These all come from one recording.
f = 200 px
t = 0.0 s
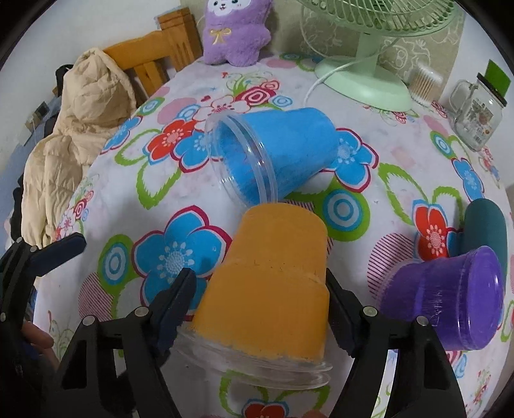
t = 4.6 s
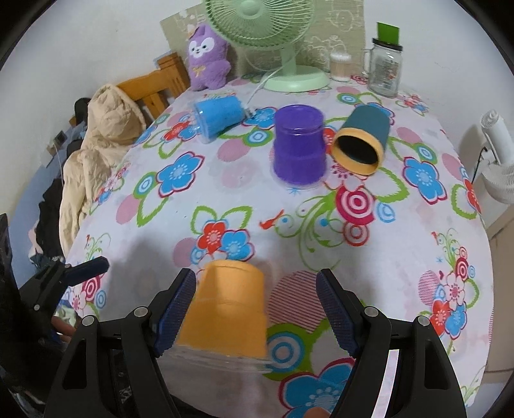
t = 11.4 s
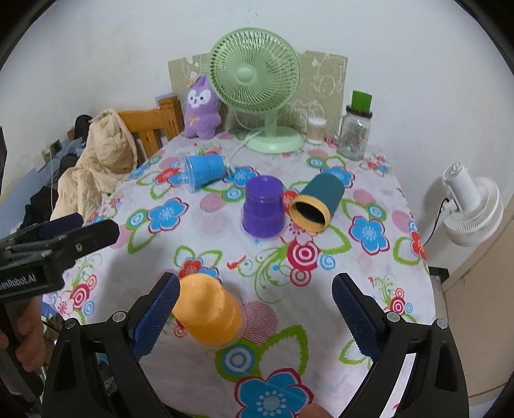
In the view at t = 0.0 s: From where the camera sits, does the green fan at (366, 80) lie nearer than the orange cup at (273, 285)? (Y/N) N
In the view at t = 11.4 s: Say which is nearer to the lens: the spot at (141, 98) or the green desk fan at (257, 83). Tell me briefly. Going with the green desk fan at (257, 83).
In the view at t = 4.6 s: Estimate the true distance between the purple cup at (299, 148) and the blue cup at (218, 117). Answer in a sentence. They're about 17.0 cm apart.
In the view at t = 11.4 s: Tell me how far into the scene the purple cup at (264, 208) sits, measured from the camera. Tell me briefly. Roughly 26.4 cm from the viewpoint.
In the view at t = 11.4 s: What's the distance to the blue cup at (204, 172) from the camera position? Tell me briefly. 37.1 cm from the camera.
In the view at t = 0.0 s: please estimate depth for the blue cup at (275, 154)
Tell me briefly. About 10.3 cm from the camera.
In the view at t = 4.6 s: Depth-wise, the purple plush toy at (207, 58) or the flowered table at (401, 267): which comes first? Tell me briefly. The flowered table, it seems.
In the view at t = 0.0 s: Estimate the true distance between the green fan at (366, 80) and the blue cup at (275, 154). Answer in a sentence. They're about 25.1 cm apart.
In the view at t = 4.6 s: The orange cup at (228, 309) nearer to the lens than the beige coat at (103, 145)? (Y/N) Y
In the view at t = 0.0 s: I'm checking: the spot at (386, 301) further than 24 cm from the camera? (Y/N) N
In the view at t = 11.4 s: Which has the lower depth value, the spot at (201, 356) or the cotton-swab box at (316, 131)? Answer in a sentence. The spot at (201, 356) is nearer.
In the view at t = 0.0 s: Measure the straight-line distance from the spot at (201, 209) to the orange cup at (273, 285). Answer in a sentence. I'd say 10.8 cm.
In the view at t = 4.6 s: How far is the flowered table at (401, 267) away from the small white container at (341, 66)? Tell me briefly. Around 47.0 cm, point to point.
